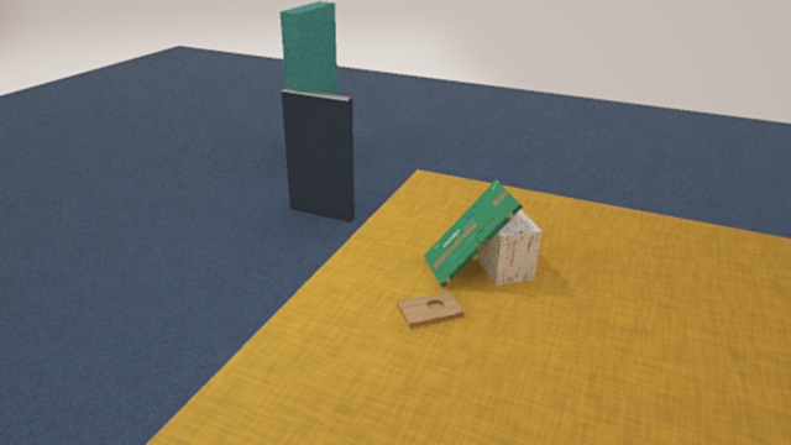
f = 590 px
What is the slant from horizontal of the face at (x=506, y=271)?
approximately 90 degrees
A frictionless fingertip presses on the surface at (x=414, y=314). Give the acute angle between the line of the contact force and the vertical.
approximately 1 degree
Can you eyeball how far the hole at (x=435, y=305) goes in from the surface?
approximately 6 millimeters
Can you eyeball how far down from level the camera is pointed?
approximately 29 degrees
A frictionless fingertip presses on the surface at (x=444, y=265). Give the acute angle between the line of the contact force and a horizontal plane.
approximately 43 degrees
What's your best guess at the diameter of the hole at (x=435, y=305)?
approximately 25 millimeters
